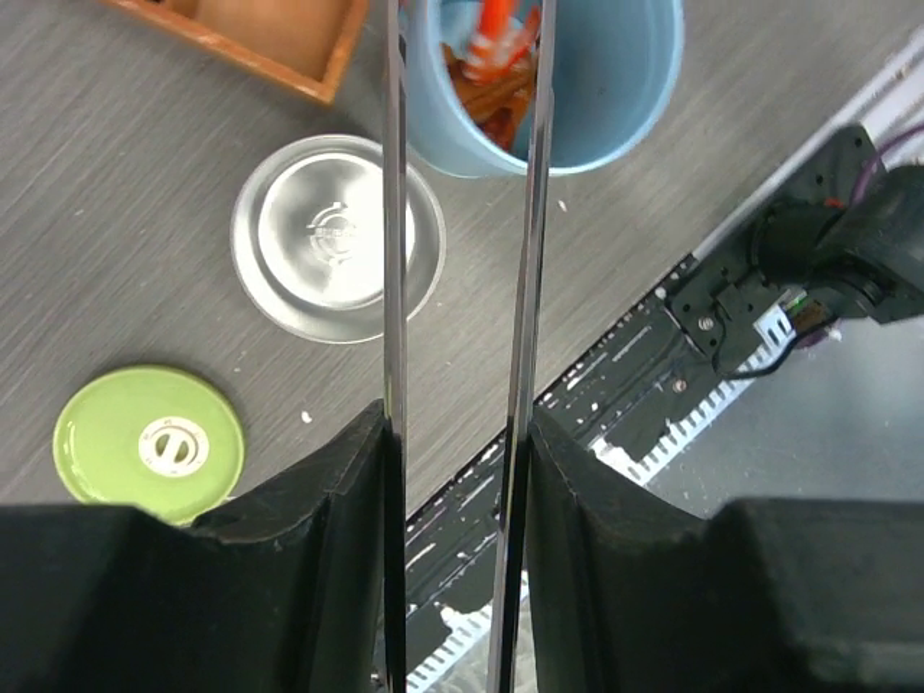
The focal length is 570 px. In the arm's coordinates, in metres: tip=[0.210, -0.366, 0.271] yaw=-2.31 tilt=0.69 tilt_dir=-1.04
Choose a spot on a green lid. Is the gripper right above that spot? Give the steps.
Green lid: pixel (149, 439)
Going straight down, the gripper lands at: (372, 292)
Error right in the picture ≈ -0.148 m
Error up in the picture ≈ -0.094 m
Picture right, in the arm's axes = (cos(yaw), sin(yaw)) = (cos(-2.31), sin(-2.31)) = (-0.674, -0.739)
Picture up, in the arm's axes = (-sin(yaw), cos(yaw)) = (0.739, -0.674)
Move = error right * picture right + error up * picture up = -0.148 * (-0.674, -0.739) + (-0.094) * (0.739, -0.674) = (0.030, 0.173) m
Goal = tip + move = (0.210, -0.366) + (0.030, 0.173) = (0.240, -0.193) m
Length of the move = sqrt(0.030^2 + 0.173^2) = 0.176 m
Lined up (within 0.02 m)? 0.176 >= 0.02, so no
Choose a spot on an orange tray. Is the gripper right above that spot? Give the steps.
Orange tray: pixel (296, 44)
Going straight down, the gripper lands at: (372, 292)
Error right in the picture ≈ -0.041 m
Error up in the picture ≈ 0.149 m
Picture right, in the arm's axes = (cos(yaw), sin(yaw)) = (cos(-2.31), sin(-2.31)) = (-0.674, -0.739)
Picture up, in the arm's axes = (-sin(yaw), cos(yaw)) = (0.739, -0.674)
Move = error right * picture right + error up * picture up = -0.041 * (-0.674, -0.739) + 0.149 * (0.739, -0.674) = (0.138, -0.070) m
Goal = tip + move = (0.210, -0.366) + (0.138, -0.070) = (0.348, -0.436) m
Length of the move = sqrt(0.138^2 + (-0.070)^2) = 0.155 m
Lined up (within 0.02 m)? 0.155 >= 0.02, so no
